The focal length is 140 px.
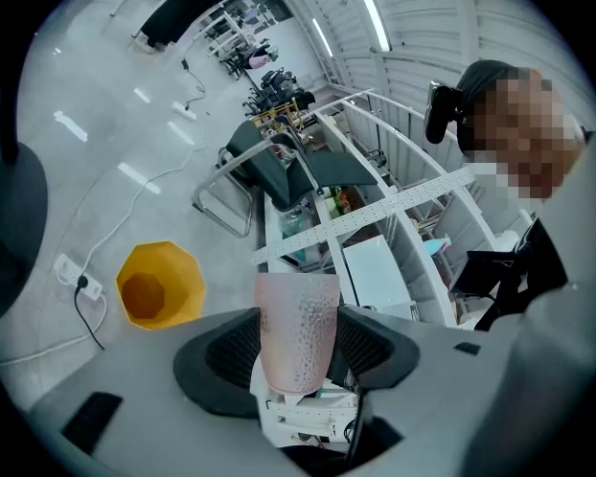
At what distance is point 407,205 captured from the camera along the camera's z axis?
0.70 m

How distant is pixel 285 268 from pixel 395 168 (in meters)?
1.55

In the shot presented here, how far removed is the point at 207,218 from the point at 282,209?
1.490 feet

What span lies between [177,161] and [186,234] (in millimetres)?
474

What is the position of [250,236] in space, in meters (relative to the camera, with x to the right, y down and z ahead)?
(-0.375, -0.019, 1.110)

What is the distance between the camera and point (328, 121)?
57.95 inches

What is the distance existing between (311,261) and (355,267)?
680mm

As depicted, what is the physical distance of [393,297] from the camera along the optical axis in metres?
0.60

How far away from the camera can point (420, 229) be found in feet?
3.56

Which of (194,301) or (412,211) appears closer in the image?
(194,301)

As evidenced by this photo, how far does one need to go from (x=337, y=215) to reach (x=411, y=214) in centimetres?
78.7

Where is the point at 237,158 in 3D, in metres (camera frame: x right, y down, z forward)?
(-0.257, -0.338, 0.537)

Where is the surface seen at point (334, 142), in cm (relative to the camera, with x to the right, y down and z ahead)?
(45.6, -119.8, 156.5)

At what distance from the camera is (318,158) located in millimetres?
924

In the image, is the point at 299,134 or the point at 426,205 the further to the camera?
the point at 299,134

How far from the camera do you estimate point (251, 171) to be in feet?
2.02

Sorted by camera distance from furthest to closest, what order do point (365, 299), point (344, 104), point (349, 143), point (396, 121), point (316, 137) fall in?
1. point (316, 137)
2. point (344, 104)
3. point (396, 121)
4. point (349, 143)
5. point (365, 299)

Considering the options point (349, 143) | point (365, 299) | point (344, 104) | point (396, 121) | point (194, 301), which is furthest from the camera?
point (344, 104)

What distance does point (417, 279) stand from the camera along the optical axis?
2.411 feet

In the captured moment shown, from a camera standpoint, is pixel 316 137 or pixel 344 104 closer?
pixel 344 104

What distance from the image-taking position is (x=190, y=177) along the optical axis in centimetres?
72.5

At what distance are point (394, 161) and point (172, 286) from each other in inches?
76.69

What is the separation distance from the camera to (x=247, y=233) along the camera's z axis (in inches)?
40.90
